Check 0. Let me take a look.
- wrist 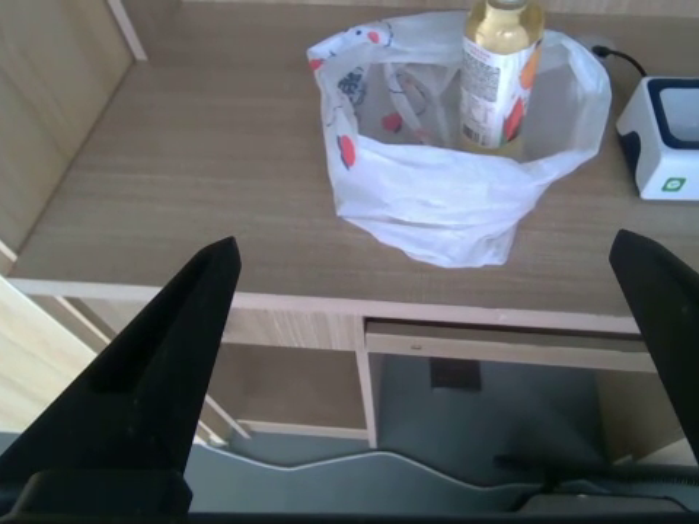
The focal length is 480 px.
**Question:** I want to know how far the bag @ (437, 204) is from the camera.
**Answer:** Approximately 376mm.

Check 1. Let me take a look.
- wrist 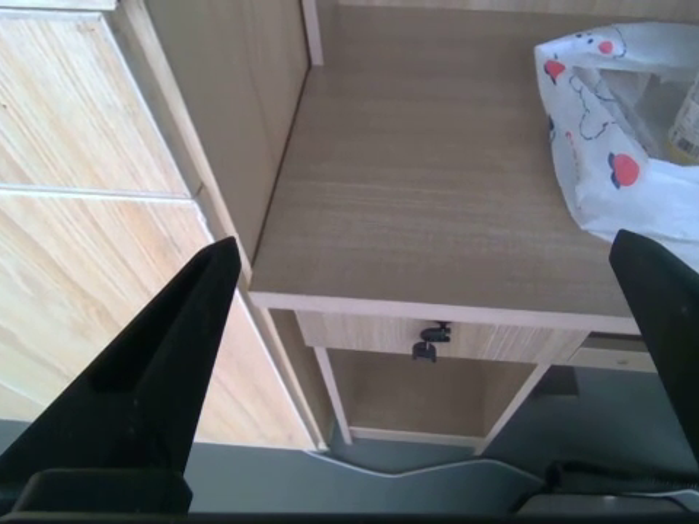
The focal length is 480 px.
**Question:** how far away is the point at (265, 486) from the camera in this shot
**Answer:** Depth: 970mm.

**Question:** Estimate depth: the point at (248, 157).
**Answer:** Somewhere near 400mm.

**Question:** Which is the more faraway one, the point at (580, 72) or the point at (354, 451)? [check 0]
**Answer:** the point at (354, 451)

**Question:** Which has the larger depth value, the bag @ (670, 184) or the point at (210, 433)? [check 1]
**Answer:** The point at (210, 433), it's more distant.

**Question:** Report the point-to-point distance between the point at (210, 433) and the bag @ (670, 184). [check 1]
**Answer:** Roughly 817mm in a straight line.

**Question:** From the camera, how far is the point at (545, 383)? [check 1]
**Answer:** 1047mm from the camera.

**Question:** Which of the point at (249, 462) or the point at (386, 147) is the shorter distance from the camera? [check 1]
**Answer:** Closer: the point at (386, 147)

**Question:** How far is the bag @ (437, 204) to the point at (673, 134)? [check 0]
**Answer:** 244mm

